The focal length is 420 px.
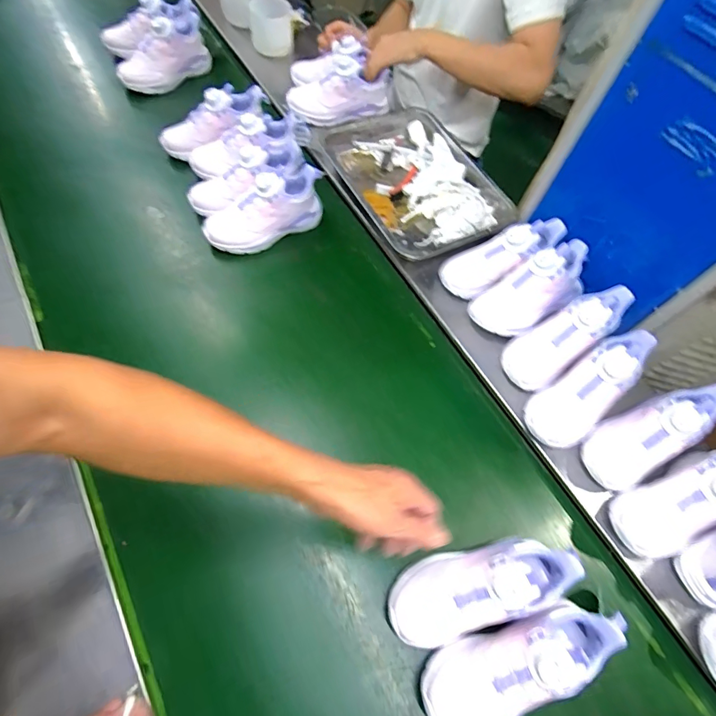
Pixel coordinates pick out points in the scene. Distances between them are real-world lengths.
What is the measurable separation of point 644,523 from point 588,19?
2.179 m

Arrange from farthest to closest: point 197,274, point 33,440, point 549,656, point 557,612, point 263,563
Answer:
1. point 197,274
2. point 263,563
3. point 557,612
4. point 549,656
5. point 33,440

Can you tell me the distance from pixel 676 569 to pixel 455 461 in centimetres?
30.6

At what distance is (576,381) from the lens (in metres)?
0.606

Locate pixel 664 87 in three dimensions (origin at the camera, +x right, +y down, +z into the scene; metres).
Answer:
(0.366, -0.324, 0.502)

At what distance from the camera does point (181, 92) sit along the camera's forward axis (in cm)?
99.5

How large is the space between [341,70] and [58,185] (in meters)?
0.611

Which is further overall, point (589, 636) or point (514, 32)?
point (514, 32)

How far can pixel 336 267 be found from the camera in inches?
30.32

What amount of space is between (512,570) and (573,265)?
46.9 centimetres

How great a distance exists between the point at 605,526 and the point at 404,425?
0.303 m

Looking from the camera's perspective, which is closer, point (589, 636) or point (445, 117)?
point (589, 636)

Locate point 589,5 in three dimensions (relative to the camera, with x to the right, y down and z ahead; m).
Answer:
(0.981, -1.498, 1.784)

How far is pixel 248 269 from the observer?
77.1 cm

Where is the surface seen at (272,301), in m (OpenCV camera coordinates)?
(-0.150, -0.100, 0.738)

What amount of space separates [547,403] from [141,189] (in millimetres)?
853

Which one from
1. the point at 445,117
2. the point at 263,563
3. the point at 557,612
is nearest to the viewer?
the point at 557,612

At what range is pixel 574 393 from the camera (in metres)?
0.599

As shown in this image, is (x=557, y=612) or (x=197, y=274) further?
(x=197, y=274)

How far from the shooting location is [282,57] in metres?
1.063

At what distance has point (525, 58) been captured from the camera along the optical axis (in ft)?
2.514

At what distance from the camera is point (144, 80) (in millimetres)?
985

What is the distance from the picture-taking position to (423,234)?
80.1 cm
